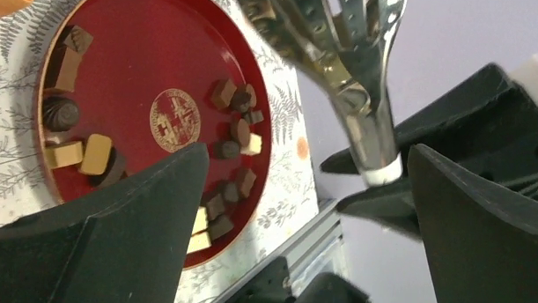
**Question:** In order to align with the red plate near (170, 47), should the arm translate left or right?
**Answer:** left

**Question:** What forward advance puts the fingertips level with the red plate?
**Answer:** 23 cm

**Question:** from the fingertips, is the chocolate near (61, 113) under 10 cm away
Yes or no?
**Answer:** no

